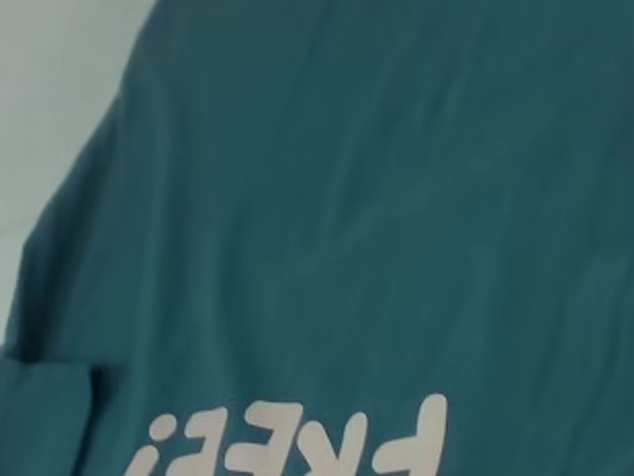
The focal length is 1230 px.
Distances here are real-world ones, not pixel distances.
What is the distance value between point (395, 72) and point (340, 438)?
0.630 ft

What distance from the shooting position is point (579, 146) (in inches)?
17.89

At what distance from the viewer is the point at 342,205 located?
0.539 m

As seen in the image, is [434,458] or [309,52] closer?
[434,458]

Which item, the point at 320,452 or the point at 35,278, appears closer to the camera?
the point at 320,452

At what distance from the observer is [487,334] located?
1.414ft

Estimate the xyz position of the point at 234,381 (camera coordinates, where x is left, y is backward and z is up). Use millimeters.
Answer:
(35, -520, -61)

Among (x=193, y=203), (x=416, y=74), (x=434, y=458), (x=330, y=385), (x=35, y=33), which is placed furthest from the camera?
(x=35, y=33)

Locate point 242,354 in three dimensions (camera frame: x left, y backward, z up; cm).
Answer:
(3.2, -52.6, -5.0)

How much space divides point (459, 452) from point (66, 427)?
24.6 cm

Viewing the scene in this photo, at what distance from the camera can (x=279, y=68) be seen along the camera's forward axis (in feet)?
2.141

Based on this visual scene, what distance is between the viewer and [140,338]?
59.3cm

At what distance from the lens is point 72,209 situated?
2.358ft

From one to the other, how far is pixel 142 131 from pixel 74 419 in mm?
207

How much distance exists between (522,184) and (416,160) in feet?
0.222

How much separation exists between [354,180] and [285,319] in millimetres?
70

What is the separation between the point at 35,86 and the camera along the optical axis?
0.916 metres

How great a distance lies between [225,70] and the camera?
2.284ft

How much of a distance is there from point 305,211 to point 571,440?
0.686 feet

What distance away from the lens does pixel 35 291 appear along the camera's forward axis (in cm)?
68.3

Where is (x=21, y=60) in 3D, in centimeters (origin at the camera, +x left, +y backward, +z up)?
(23.3, -97.3, 14.0)

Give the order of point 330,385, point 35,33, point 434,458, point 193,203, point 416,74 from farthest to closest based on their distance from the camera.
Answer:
point 35,33, point 193,203, point 416,74, point 330,385, point 434,458

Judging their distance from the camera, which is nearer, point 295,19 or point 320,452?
point 320,452
